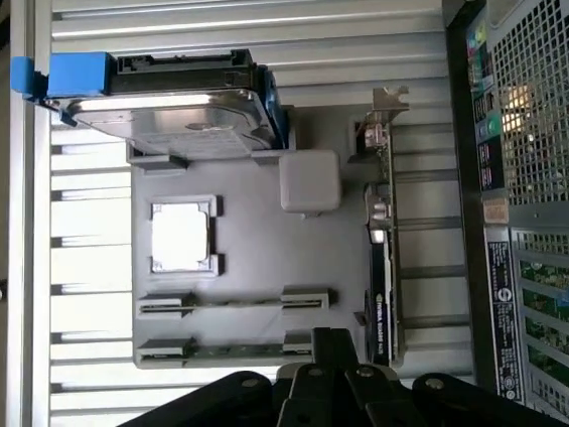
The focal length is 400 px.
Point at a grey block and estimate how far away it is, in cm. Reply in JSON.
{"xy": [310, 180], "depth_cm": 18.4}
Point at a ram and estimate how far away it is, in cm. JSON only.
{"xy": [231, 351], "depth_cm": 30.5}
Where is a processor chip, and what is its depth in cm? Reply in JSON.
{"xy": [181, 238], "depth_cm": 30.9}
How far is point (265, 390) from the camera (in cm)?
9.9
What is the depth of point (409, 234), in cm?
32.7
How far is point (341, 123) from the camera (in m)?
0.329
